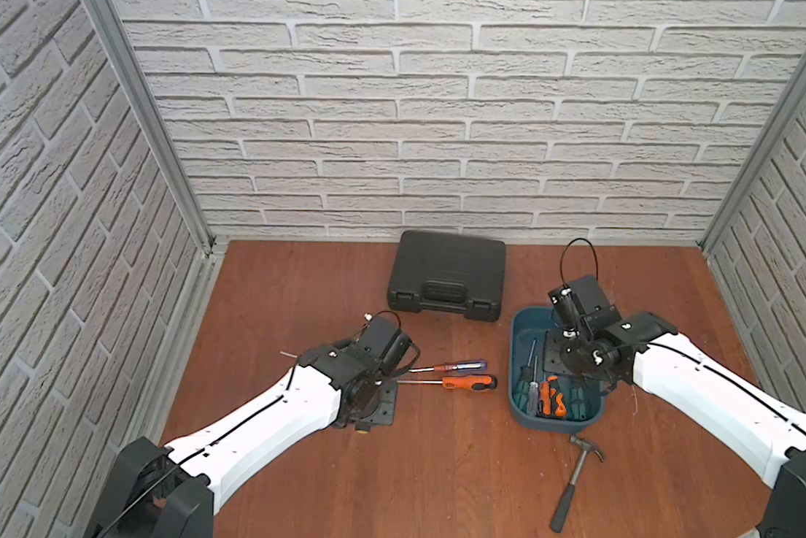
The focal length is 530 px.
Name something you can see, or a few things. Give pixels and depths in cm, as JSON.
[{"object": "claw hammer black handle", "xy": [559, 518], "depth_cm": 84.4}, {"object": "black plastic tool case", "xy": [420, 258], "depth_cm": 116.4}]
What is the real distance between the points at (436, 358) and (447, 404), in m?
0.103
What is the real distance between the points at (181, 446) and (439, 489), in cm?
50.7
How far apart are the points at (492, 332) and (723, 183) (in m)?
0.604
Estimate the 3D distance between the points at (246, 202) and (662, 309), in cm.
94.1
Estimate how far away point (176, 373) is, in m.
1.035
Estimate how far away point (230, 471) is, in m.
0.461
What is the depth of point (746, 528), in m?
0.845
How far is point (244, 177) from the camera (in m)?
1.135
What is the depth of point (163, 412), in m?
0.980
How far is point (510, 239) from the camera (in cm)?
126.1
